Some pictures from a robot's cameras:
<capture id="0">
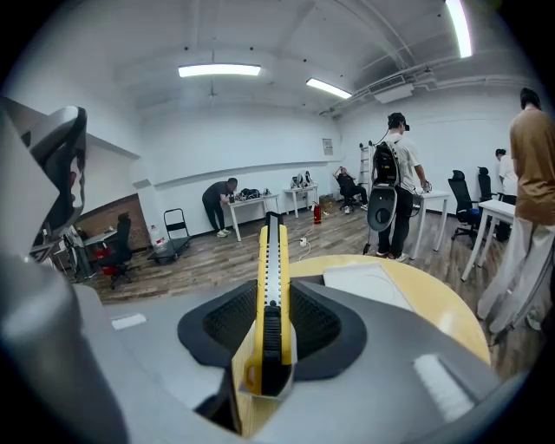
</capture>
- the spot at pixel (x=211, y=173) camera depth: 260 cm
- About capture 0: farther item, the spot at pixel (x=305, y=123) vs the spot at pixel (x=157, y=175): the spot at pixel (x=305, y=123)
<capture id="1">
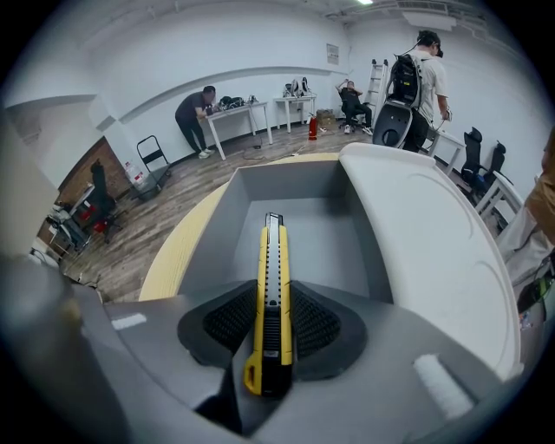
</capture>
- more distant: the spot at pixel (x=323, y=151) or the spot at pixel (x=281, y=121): the spot at pixel (x=281, y=121)
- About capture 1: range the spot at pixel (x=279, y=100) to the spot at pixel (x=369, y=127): 189 cm
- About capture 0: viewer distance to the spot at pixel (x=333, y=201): 353 cm
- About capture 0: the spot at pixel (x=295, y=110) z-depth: 283 cm
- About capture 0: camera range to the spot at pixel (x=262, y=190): 309 cm
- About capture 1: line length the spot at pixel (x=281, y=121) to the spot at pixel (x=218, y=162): 179 cm
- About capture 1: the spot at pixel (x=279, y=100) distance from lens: 202 cm
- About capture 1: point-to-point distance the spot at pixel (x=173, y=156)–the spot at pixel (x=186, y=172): 74 cm
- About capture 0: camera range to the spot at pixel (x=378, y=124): 230 cm
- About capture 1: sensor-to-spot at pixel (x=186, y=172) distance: 193 cm
